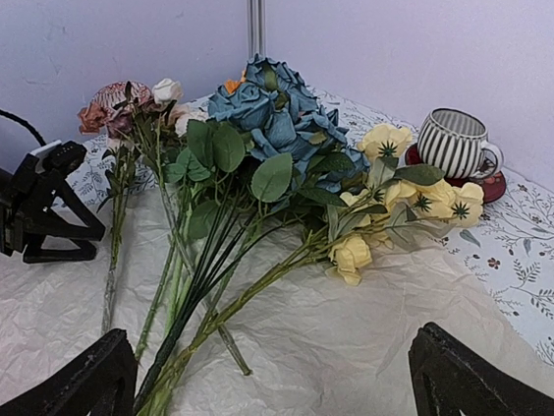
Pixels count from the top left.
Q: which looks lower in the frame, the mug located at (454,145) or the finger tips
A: The finger tips are lower in the frame.
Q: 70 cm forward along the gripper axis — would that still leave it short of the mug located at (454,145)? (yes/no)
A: No
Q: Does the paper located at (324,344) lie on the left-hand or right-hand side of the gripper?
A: Right for the paper located at (324,344).
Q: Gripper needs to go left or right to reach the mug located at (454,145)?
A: I'm going with right.
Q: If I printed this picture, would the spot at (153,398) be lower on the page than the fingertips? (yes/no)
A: Yes.
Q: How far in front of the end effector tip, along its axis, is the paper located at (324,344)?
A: Approx. 10.5 cm.
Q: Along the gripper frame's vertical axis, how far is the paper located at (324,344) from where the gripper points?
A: Shift 14.1 cm down.
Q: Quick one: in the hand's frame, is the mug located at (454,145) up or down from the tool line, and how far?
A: Go 3.5 cm down.
